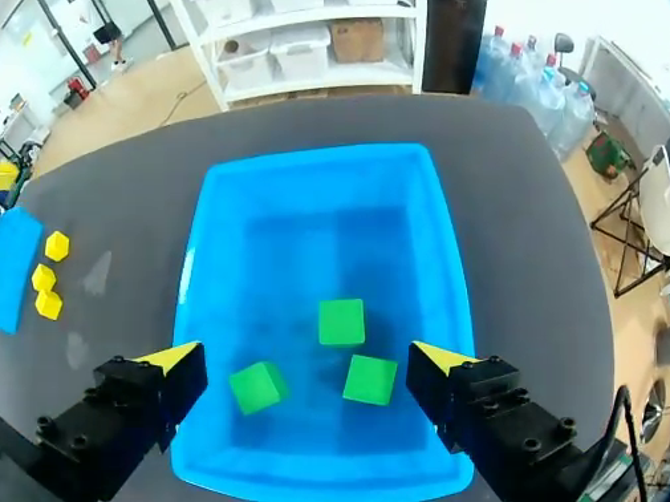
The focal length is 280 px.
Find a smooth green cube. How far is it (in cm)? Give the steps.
Position in the image: (341, 316)
Edges: (341, 300), (341, 345)
Span in pixels = 345 − 300 = 45 px
Physical span ≈ 3.0 cm
Distance = focal length × physical span ÷ span in pixels = 280 × 3.0 ÷ 45 = 18.7 cm
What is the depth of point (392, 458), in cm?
15.2
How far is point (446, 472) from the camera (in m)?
0.103
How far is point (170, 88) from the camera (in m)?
1.833
